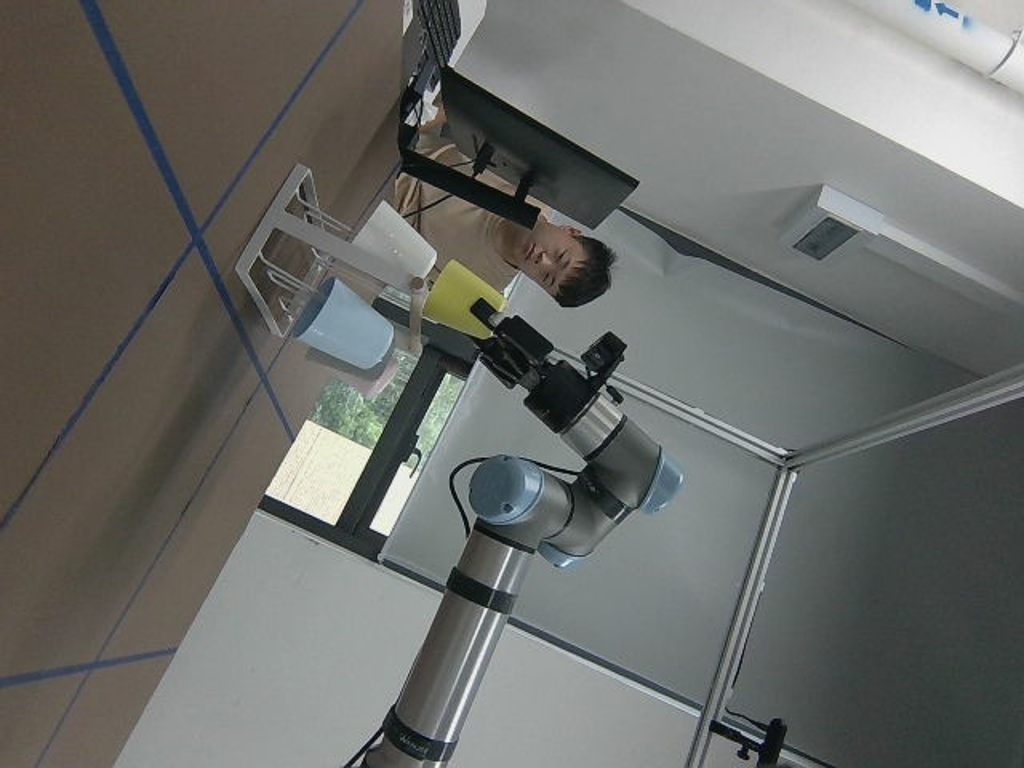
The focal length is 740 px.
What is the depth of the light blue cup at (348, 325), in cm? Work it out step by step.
Real size ≈ 6.4 cm
Edge pixels: (330, 354), (365, 302)
Size in the image = √((365 - 330)² + (354 - 302)²) = 63 px
Depth = focal length × real size / size in the image = 740 × 6.4 / 63 = 75.2 cm
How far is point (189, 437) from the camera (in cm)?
82.7
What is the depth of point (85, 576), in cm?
72.3
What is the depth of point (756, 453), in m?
1.52
